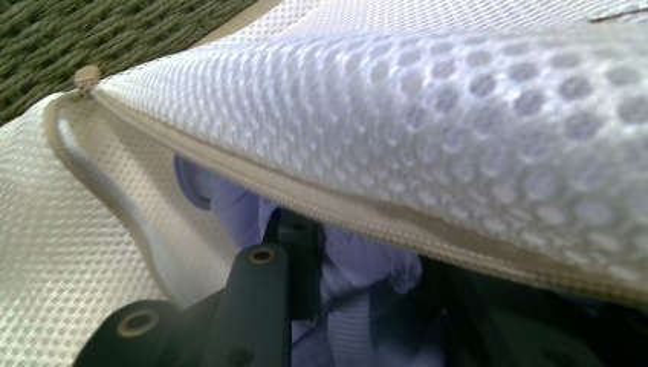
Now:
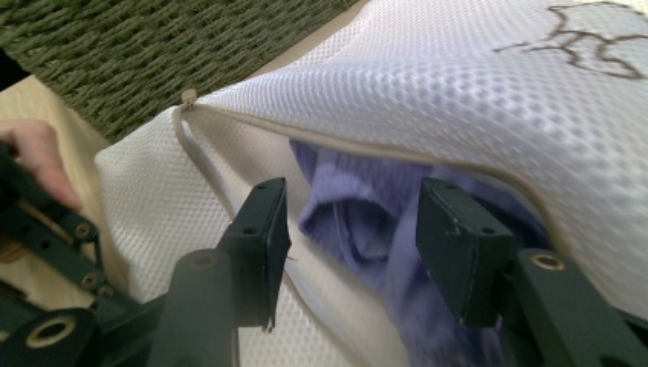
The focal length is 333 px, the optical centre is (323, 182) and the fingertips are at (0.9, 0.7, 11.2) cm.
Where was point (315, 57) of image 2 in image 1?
[272, 23]
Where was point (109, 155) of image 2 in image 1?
out of view
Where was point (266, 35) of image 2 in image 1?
out of view
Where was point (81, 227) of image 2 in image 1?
out of view
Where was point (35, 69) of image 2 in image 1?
out of view
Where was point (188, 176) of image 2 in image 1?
[77, 205]
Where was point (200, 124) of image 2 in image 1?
[106, 118]
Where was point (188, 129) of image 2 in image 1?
[70, 134]
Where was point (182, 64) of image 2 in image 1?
[81, 33]
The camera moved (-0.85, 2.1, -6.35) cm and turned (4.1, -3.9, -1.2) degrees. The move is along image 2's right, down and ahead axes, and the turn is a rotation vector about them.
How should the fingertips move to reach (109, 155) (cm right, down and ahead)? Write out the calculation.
Match in image 1: out of view, so can't triangulate
Estimated depth ≈ 24.2 cm
Right of the camera ≈ -15.7 cm
Down from the camera ≈ -2.0 cm
Offset = (right, down, depth) - fingertips = (-15.7, -2.0, 24.2) - (0.9, 0.7, 11.2) = (-16.6, -2.7, 13.0) cm
Would closing now pinch that exact spot? no
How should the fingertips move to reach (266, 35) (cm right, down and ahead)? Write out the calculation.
Match in image 1: out of view, so can't triangulate
Estimated depth ≈ 28.8 cm
Right of the camera = (x - centre x) × depth / focal length = (266 - 323) × 28.8 / 333 = -4.9 cm
Down from the camera = (y - centre y) × depth / focal length = (35 - 182) × 28.8 / 333 = -12.7 cm
Offset = (right, down, depth) - fingertips = (-4.9, -12.7, 28.8) - (0.9, 0.7, 11.2) = (-5.8, -13.4, 17.6) cm
Would closing now pinch that exact spot? no
